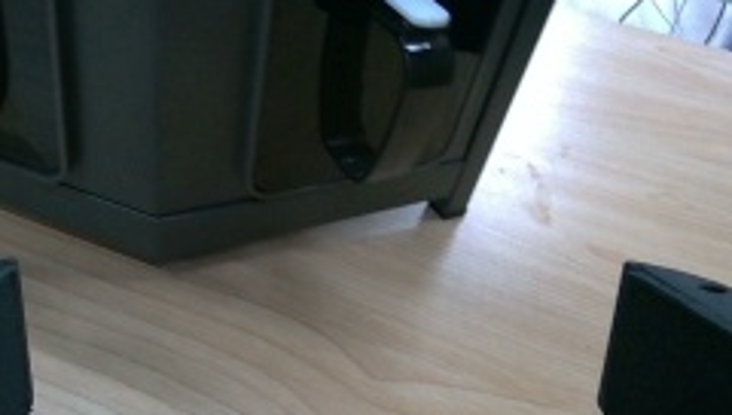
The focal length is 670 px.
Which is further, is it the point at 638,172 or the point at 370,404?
the point at 638,172

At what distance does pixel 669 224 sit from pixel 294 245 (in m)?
0.17

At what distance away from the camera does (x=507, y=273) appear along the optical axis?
26.6 centimetres

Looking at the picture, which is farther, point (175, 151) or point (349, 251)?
point (349, 251)

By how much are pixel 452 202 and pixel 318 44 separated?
10.6cm

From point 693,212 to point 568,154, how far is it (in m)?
0.06

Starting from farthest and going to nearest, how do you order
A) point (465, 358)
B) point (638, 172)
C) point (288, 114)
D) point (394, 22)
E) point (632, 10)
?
point (632, 10), point (638, 172), point (465, 358), point (288, 114), point (394, 22)

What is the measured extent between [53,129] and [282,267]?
0.09 meters

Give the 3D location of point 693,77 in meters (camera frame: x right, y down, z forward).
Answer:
(0.189, -0.075, 0.431)

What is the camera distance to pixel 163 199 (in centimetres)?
19.8

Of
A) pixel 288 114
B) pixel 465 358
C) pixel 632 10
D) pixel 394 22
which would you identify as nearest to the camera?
pixel 394 22

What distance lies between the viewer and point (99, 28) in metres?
0.17

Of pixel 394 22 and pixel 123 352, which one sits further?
pixel 123 352

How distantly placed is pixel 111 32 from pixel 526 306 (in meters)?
0.17

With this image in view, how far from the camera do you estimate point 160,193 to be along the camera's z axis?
0.20m

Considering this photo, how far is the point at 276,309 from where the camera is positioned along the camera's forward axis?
0.731 ft

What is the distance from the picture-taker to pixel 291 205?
223 millimetres

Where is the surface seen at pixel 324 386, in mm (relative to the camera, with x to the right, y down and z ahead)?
(-13, 56, 206)

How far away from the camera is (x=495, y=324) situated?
24.5cm

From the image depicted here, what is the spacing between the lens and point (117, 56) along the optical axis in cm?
17.0

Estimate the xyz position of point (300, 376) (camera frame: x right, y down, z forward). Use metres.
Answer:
(-0.021, 0.054, 0.206)

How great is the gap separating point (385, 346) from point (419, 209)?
0.250ft

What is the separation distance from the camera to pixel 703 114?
0.40 meters
